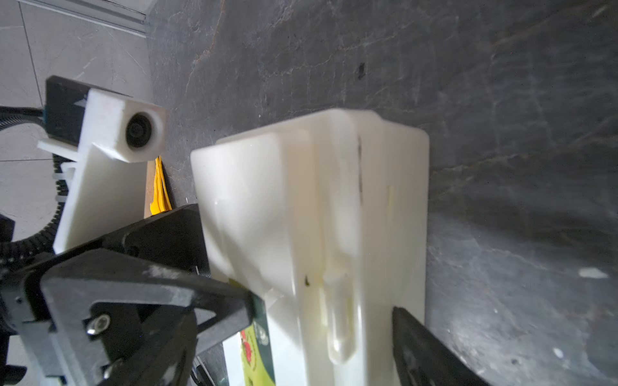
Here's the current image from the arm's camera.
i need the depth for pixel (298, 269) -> roughly 0.077 meters
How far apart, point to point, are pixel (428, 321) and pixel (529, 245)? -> roughly 0.069 meters
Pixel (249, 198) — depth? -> roughly 0.089 meters
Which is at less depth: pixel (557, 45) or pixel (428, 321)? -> pixel (557, 45)
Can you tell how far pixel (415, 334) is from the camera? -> roughly 0.076 meters
